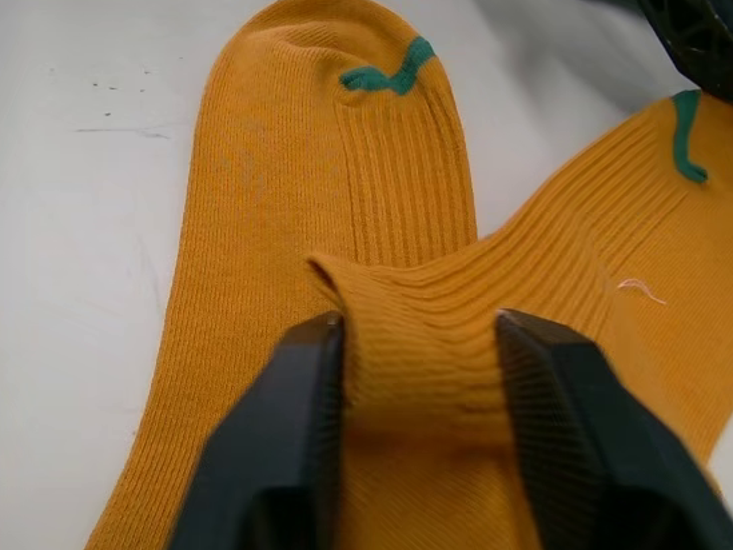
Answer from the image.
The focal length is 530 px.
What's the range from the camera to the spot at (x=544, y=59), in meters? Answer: about 0.197m
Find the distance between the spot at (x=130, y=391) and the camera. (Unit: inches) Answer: about 4.1in
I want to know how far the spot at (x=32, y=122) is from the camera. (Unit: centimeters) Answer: about 13.5cm
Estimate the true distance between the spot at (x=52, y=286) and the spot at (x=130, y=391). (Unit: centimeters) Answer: about 3.1cm
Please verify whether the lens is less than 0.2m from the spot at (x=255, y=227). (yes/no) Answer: yes
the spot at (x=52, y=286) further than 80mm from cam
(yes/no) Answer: yes
